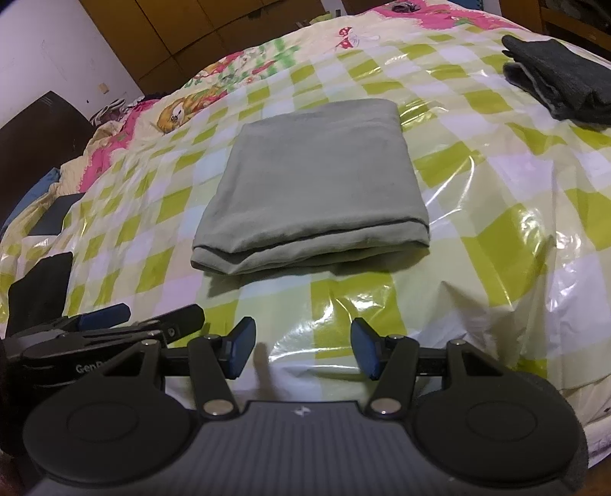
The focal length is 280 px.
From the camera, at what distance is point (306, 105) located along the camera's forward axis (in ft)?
1.325

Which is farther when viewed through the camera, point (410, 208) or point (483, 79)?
point (483, 79)

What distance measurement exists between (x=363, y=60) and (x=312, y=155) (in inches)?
13.35

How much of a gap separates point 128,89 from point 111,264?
7.571 feet

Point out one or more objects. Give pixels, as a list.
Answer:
- dark headboard [41, 133]
- dark garment [561, 84]

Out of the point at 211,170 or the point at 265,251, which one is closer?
the point at 265,251

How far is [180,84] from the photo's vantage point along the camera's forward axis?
1.951m

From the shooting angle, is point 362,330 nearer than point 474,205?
Yes

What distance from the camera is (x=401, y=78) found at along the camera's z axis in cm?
35.1

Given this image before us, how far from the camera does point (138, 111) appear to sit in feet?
3.528

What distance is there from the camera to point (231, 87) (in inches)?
23.88

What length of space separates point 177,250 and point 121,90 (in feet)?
7.638

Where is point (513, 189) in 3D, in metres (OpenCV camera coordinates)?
(0.154, -0.049, 0.160)

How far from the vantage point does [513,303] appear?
0.430 feet

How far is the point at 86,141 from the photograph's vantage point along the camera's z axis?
3.782 feet

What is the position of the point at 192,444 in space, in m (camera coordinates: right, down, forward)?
(-0.021, 0.036, 0.043)

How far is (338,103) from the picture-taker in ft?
1.018

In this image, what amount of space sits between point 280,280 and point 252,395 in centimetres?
8.4
